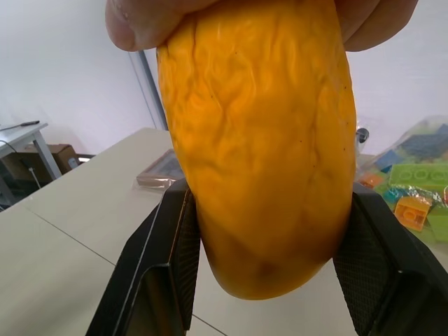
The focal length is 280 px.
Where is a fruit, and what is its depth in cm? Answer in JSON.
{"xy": [259, 147], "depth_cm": 5.9}
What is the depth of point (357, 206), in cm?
7.0
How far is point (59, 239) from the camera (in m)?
0.495
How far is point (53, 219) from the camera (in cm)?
55.4
